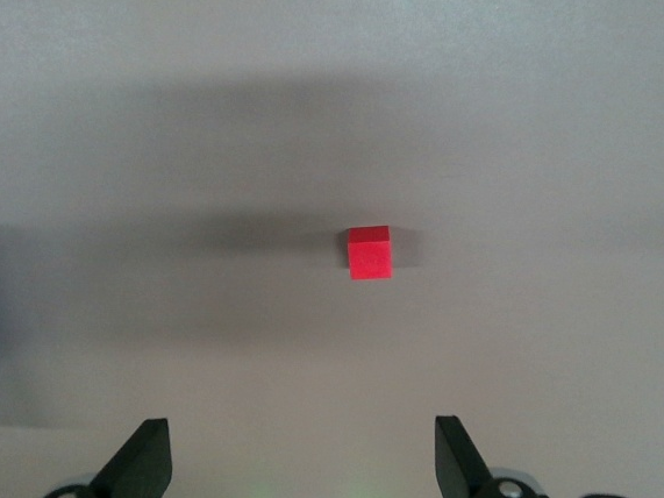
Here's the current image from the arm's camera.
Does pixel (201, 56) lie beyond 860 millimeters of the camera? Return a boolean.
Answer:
false
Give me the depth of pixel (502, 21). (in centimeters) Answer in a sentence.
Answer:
Pixel (502, 21) lies at roughly 33.2 centimeters from the camera.
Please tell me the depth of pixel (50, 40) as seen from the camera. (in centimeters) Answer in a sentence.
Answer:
In camera coordinates, pixel (50, 40) has a depth of 36.1 centimeters.
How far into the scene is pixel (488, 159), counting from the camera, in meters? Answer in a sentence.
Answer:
The depth of pixel (488, 159) is 0.374 meters.
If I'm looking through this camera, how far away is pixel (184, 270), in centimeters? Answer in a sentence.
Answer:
Pixel (184, 270) is at a depth of 43.9 centimeters.
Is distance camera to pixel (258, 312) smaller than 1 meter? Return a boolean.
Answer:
true
